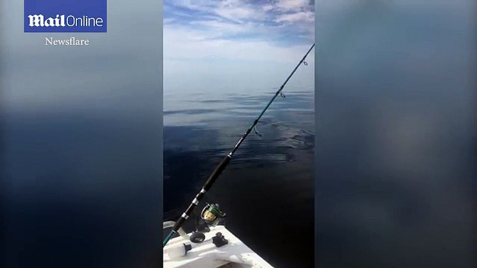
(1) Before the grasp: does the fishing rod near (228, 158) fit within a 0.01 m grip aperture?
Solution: no
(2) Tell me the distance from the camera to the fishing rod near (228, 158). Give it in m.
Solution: ~2.64 m
